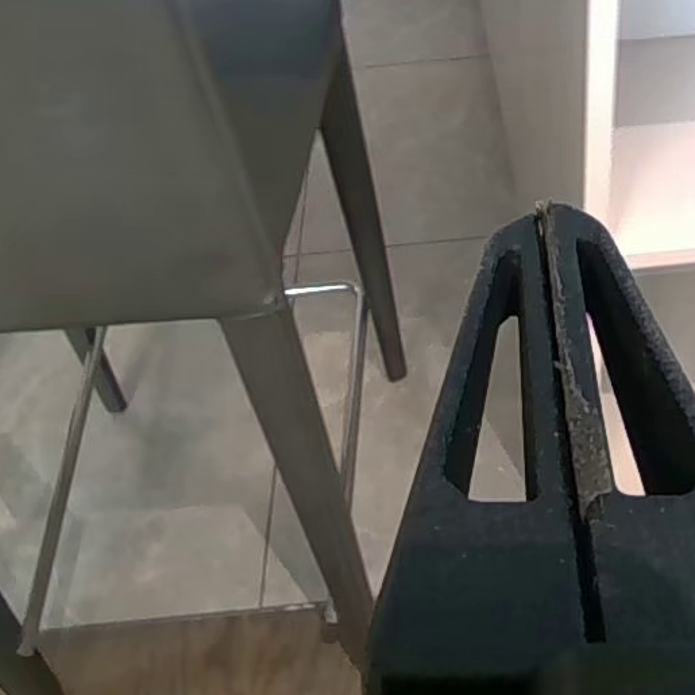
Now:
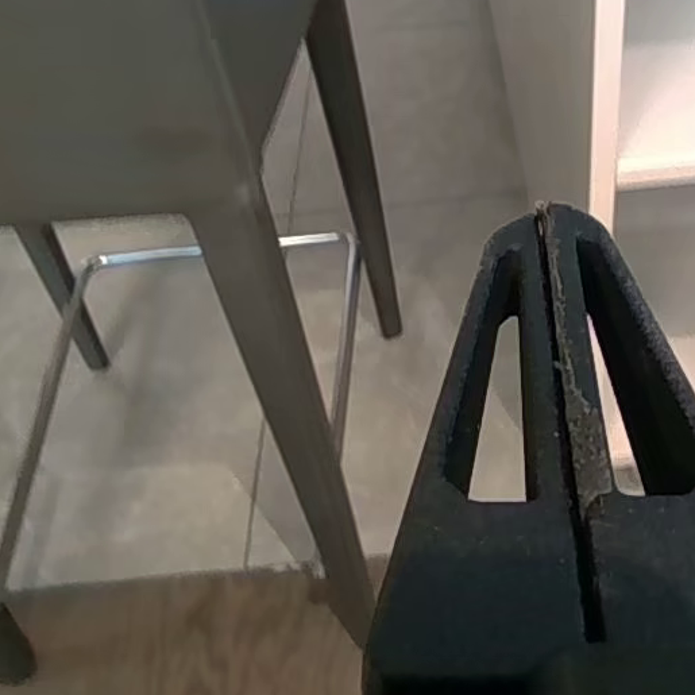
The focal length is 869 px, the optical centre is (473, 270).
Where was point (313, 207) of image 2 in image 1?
[319, 248]
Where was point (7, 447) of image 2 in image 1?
[30, 488]
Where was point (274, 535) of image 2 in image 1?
[287, 575]
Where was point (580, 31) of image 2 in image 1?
[573, 133]
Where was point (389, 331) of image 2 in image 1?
[394, 374]
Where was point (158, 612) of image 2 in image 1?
[179, 650]
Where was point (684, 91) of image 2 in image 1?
[671, 175]
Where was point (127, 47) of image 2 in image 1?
[167, 186]
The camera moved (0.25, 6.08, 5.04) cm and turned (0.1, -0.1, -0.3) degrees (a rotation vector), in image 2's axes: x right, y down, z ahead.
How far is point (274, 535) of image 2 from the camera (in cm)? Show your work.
Match in image 1: (287, 575)
Lens distortion: small
Without the rotation = (287, 575) rotated by (-0.1, 0.1, 0.3) degrees = (287, 576)
Shift in y = 576 − 535 = 41 px
Pixels from centre = 576 − 270 = 306 px
Depth = (focal length × move down − pixels from centre × move ahead) ÷ shift = (869 × 6.08 − 306 × 5.04) ÷ 41 = (5283.52 − 1542.24) ÷ 41 = 3741.28 ÷ 41 = 91.3 cm
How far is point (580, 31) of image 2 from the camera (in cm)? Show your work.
Match in image 1: (573, 133)
Lens distortion: small
Without the rotation = (573, 133) rotated by (-0.1, 0.1, 0.3) degrees = (575, 135)
Shift in y = 135 − 31 = 104 px
Pixels from centre = 135 − 270 = -135 px
Depth = (focal length × move down − pixels from centre × move ahead) ÷ shift = (869 × 6.08 − (-135) × 5.04) ÷ 104 = (5283.52 − (-680.4)) ÷ 104 = 5963.92 ÷ 104 = 57.3 cm
